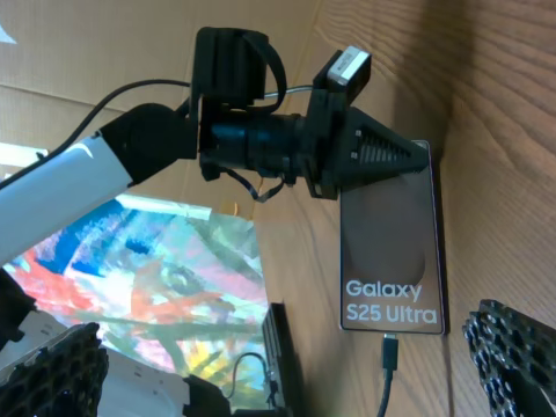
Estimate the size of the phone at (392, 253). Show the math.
Actual size: about 12.3 cm
Endpoints: (392, 179), (393, 332)
Size in the image = sqrt((393 - 392)^2 + (332 - 179)^2) = 153 px
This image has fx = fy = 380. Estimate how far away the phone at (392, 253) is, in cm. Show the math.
Distance = focal length * actual size / size in the image = 380 * 12.3 / 153 = 30.5 cm
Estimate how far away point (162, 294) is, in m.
1.105
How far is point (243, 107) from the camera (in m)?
0.341
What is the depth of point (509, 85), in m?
0.262
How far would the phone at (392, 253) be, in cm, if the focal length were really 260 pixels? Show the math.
Distance = focal length * actual size / size in the image = 260 * 12.3 / 153 = 20.9 cm
